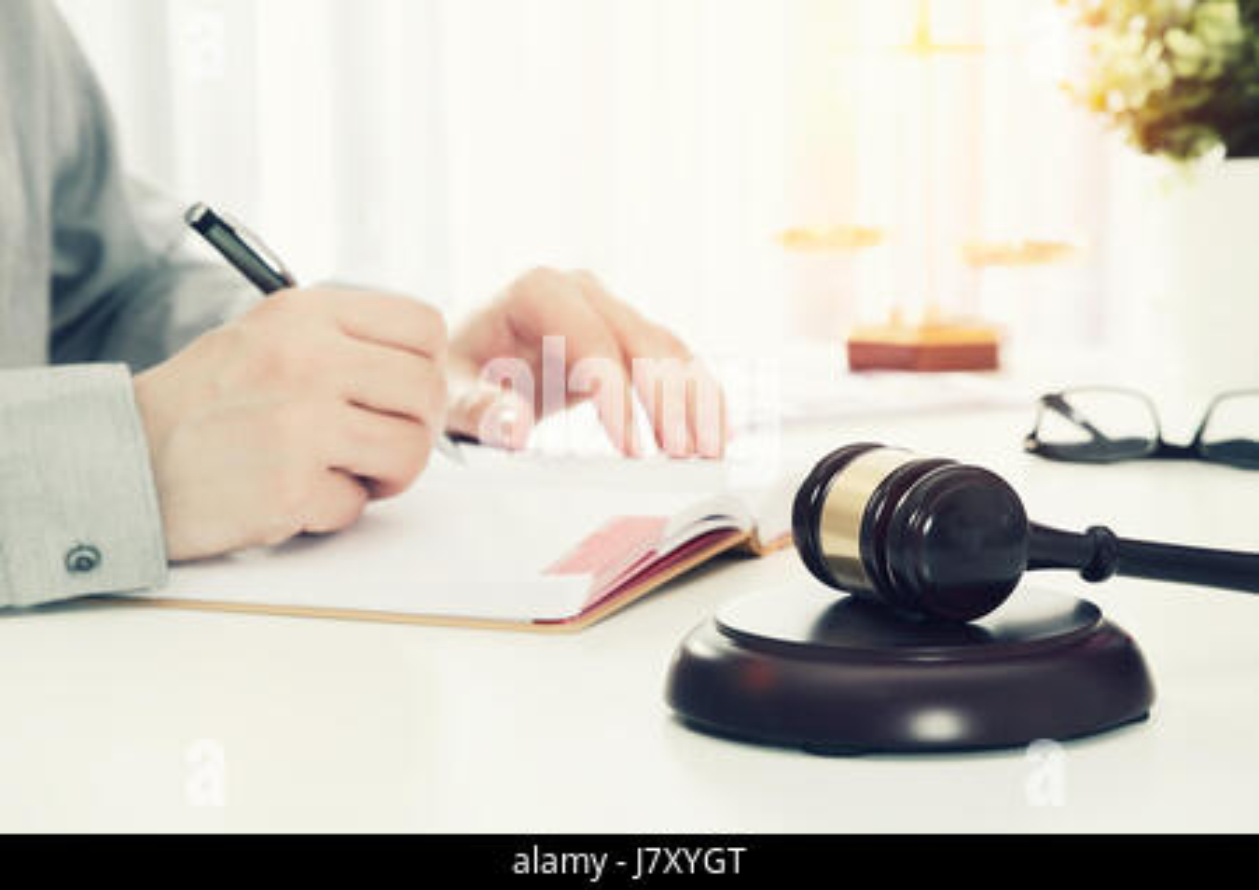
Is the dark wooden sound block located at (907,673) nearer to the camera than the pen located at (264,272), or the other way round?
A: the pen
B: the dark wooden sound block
B: the dark wooden sound block
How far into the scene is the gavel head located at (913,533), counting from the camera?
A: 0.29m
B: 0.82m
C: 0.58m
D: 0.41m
C: 0.58m
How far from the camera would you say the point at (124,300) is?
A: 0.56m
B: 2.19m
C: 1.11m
C: 1.11m
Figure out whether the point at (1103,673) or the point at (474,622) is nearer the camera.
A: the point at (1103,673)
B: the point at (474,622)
A: the point at (1103,673)
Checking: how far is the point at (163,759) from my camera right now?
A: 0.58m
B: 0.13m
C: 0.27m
A: 0.58m
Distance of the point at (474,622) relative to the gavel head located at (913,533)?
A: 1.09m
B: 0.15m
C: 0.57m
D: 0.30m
B: 0.15m
